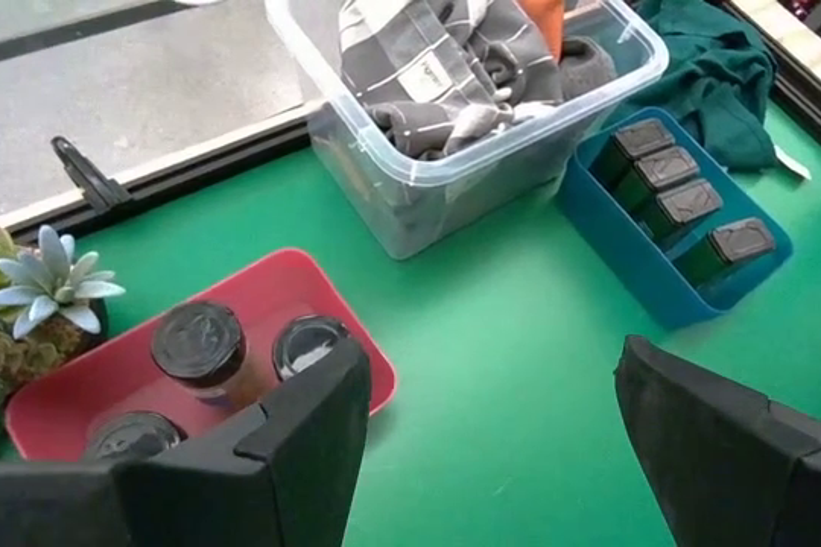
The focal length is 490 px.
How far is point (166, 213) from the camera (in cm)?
39.7
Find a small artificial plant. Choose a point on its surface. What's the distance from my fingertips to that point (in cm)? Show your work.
Where the fingertips would meet: at (492, 364), depth ~ 11.0 cm
Small artificial plant: at (32, 289), depth ~ 26.6 cm
Ahead = object depth - fingertip depth = 26.6 - 11.0 = 15.6 cm
Right of the fingertips ~ -23.6 cm
Down from the fingertips ~ -1.3 cm
Straight-line distance = sqrt(ahead**2 + right**2 + down**2) = sqrt(15.6**2 + (-23.6)**2 + (-1.3)**2) = 28.3 cm
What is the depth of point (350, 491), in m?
0.090
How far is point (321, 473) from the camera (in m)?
0.075
